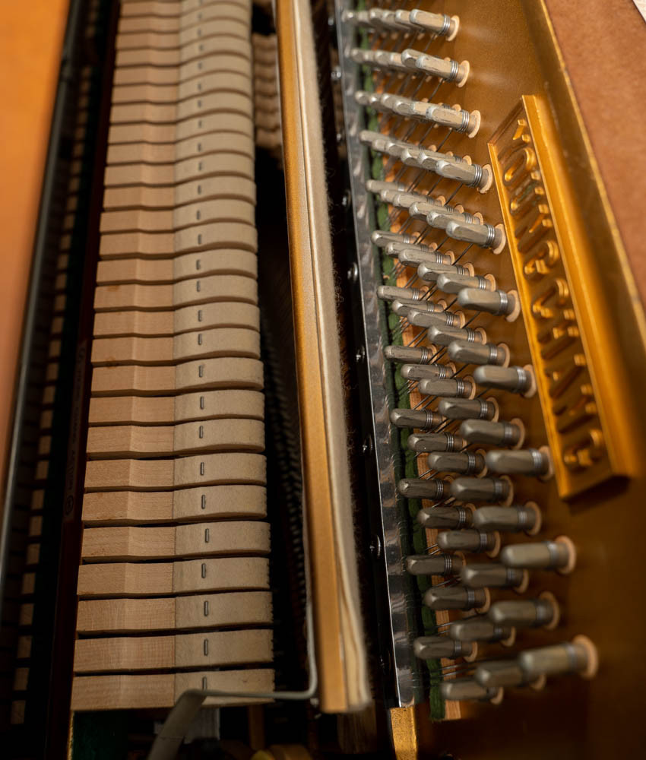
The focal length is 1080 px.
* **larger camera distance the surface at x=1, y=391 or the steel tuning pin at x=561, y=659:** The surface at x=1, y=391
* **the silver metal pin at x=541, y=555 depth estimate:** 398 mm
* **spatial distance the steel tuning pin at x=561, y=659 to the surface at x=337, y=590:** 84 mm
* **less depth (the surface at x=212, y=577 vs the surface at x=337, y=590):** The surface at x=337, y=590
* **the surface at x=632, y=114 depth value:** 430 mm
